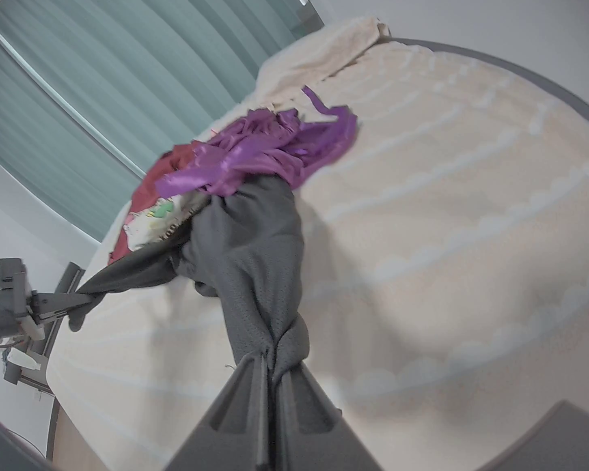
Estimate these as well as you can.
How far away from the viewer does pixel (x=344, y=201) sit in millimetres? Return JSON.

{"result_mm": 222}

How far away from the viewer does pixel (x=264, y=254) sit in millimetres? Return JSON.

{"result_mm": 138}

How far away from the viewer does pixel (x=407, y=106) sit in millimetres? Return JSON.

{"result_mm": 262}

How far away from the viewer does pixel (x=380, y=69) sit in millimetres? Return JSON.

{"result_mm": 370}

How far away from the viewer does pixel (x=276, y=166) sit in millimetres? Return JSON.

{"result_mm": 263}

How far away from the viewer does pixel (x=395, y=67) sit in millimetres? Return JSON.

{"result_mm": 341}

How far does pixel (x=196, y=376) lie from the point of view of this shot in millimetres? Return JSON.

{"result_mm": 173}

Pixel (x=407, y=106) from pixel (x=276, y=166), distance in millimetres? Return JSON.

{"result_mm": 211}

